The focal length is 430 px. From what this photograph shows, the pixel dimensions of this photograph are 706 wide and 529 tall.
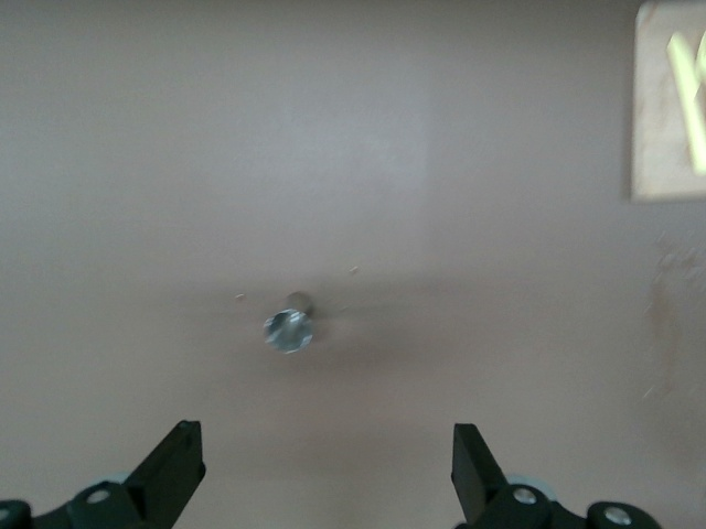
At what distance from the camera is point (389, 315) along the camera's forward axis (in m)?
0.585

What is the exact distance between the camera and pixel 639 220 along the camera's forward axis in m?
0.575

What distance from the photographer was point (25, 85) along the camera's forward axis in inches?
20.34

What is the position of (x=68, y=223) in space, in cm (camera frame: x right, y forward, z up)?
(-37.1, 54.6, 5.9)

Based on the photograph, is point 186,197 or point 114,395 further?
point 114,395

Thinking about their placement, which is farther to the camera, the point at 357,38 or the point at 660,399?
the point at 660,399

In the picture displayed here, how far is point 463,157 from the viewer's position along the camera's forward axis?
0.553 meters

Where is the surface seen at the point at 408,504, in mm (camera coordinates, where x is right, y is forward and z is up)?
(78, 634, -351)

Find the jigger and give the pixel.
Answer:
[288, 326]

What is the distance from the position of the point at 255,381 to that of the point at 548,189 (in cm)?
47.5

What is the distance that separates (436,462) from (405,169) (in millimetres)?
423

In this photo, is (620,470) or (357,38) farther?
(620,470)

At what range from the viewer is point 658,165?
0.547m

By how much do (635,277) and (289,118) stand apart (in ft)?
1.692

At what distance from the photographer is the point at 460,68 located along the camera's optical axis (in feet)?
1.753

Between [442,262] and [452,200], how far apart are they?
84 millimetres

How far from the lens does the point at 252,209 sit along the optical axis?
553 mm

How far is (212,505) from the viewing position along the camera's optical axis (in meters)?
0.621
